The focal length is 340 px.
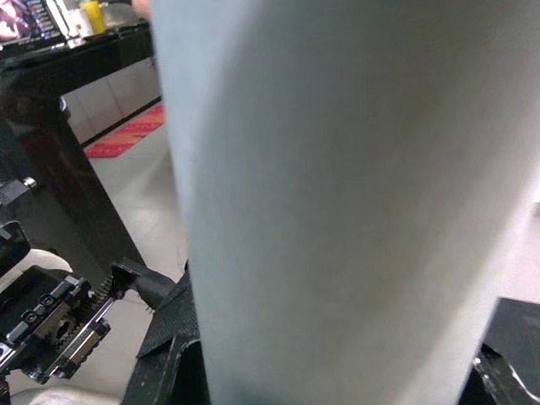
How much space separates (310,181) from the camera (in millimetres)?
49

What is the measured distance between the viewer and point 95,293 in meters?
0.20

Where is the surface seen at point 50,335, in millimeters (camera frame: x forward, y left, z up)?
(183, 117, -73)

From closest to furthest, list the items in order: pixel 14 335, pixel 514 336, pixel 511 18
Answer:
pixel 511 18
pixel 514 336
pixel 14 335

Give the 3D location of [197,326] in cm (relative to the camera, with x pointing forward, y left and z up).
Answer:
(6.7, 1.4, -2.5)

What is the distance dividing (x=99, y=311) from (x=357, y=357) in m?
0.18

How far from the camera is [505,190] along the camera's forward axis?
0.165 feet

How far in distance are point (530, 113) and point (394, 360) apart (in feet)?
0.15

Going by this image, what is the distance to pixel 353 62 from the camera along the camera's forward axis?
42mm

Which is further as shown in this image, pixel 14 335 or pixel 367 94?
pixel 14 335

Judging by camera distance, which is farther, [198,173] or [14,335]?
[14,335]

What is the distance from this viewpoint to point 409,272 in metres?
0.05

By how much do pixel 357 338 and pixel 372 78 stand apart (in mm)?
42

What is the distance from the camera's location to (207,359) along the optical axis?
0.07 meters

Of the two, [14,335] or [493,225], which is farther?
[14,335]

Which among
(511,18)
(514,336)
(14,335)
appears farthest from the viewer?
(14,335)

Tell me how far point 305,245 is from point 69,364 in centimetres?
20.5

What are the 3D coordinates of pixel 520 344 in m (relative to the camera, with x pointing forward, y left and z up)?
(0.062, -0.046, -0.026)

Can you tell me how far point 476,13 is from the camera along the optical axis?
0.04 m

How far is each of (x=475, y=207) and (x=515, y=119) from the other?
0.01 m

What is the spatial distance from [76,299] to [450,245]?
0.639ft

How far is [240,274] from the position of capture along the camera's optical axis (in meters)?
0.06

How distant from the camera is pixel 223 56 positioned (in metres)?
0.04
